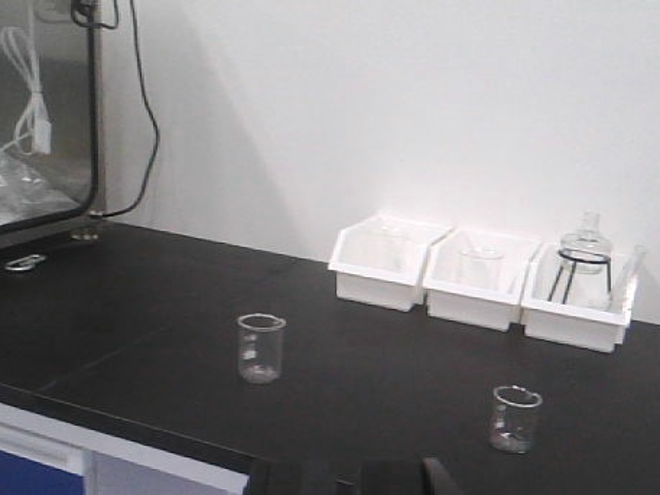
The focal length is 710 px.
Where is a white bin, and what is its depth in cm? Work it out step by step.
Location: (471, 292)
Edges: (427, 266), (524, 286)
Size in pixels = √((524 − 427)² + (286 − 266)²) = 99 px
True size ≈ 15.2 cm
Depth = focal length × true size ÷ size in pixels = 710 × 15.2 ÷ 99 = 109.0 cm
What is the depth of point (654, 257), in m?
1.212
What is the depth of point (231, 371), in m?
0.890
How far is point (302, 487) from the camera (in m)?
0.109
